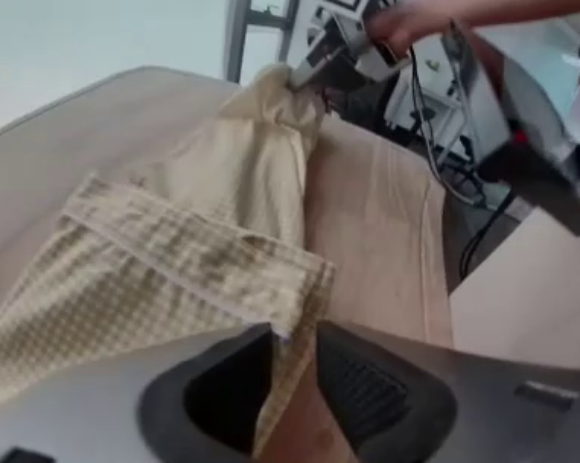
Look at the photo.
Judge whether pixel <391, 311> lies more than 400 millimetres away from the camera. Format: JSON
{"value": false}

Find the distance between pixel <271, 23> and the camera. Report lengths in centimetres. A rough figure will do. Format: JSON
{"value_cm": 137}

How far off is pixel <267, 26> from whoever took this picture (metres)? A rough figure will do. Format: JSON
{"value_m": 1.34}

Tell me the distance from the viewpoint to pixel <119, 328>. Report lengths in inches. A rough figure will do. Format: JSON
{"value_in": 4}

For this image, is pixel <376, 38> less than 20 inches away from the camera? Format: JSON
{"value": true}

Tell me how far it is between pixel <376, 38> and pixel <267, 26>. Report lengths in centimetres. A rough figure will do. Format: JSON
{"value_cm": 173}

